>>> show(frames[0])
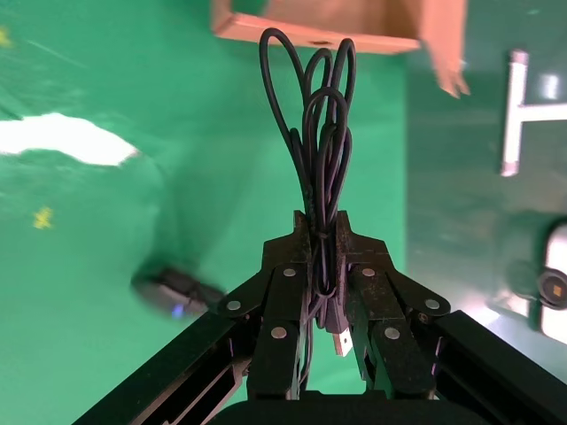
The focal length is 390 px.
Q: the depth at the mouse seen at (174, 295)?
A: roughly 12.8 inches
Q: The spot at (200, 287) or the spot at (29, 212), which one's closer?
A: the spot at (29, 212)
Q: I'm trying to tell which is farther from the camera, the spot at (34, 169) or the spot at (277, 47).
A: the spot at (277, 47)
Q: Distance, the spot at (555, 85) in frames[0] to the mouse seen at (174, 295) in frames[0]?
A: roughly 76.8 inches
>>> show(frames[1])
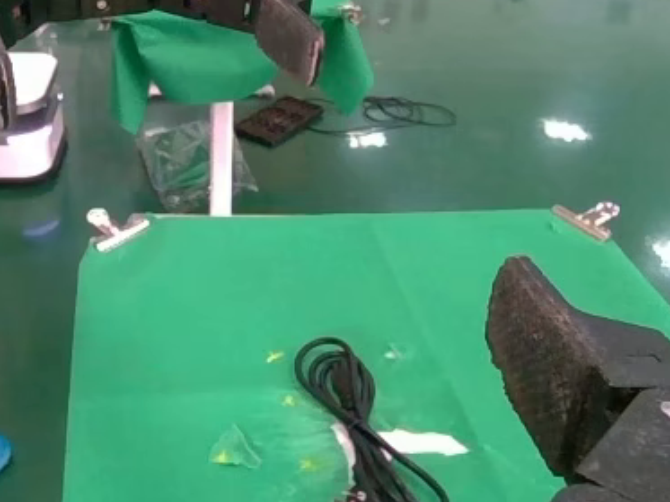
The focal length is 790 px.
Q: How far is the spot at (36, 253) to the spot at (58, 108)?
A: roughly 21.6 inches
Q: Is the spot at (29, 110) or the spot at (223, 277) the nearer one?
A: the spot at (223, 277)
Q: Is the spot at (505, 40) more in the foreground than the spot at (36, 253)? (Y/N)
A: N
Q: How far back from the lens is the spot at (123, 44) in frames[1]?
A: roughly 66.2 inches
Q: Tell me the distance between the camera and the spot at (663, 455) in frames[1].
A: roughly 3.9 inches
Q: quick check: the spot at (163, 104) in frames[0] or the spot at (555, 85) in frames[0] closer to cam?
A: the spot at (163, 104) in frames[0]
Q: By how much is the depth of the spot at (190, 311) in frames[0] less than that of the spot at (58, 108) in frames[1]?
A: 75.9 inches
